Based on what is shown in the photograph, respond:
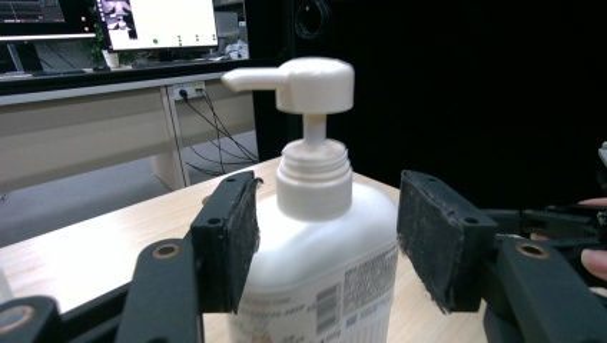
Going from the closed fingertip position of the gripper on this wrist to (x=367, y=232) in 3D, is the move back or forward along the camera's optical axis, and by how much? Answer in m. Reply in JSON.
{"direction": "forward", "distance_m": 0.023}

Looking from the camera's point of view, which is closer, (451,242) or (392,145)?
(451,242)

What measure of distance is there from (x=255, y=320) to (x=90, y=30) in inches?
77.64

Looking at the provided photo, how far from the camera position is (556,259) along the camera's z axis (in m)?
0.063

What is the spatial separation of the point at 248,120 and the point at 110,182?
1079 millimetres

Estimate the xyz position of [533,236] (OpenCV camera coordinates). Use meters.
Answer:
(0.210, 0.059, 0.281)

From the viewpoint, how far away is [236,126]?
1.852 meters

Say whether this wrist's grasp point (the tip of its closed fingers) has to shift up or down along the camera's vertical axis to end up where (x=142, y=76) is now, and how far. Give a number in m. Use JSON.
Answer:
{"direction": "up", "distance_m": 0.339}

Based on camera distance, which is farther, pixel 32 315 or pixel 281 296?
pixel 281 296

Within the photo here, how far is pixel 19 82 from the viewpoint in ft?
2.824

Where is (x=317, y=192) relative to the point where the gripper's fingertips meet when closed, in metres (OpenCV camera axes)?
(-0.004, 0.001, 0.016)

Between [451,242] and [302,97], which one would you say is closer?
[451,242]

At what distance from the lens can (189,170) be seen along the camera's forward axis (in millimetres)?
1991

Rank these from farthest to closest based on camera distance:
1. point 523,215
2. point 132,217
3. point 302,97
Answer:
point 132,217
point 523,215
point 302,97

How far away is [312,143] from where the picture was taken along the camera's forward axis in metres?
0.131

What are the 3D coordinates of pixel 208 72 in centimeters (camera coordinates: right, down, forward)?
(-36.7, -38.7, 119.5)

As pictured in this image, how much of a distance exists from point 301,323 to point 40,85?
44.27 inches

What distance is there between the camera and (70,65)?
1.747 m

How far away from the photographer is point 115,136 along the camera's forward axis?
4.903 ft

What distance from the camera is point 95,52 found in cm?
179.3

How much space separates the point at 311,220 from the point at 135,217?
448mm

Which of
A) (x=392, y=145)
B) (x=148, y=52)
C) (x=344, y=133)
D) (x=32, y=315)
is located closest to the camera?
(x=32, y=315)

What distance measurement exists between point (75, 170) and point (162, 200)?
121.8 centimetres

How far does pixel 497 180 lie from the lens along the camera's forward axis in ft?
3.413

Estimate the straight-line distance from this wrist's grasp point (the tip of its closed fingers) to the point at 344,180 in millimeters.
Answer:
22

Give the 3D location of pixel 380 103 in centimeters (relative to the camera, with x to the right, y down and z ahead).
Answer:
(31.1, -27.9, 125.8)

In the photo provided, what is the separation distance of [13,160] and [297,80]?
66.01 inches
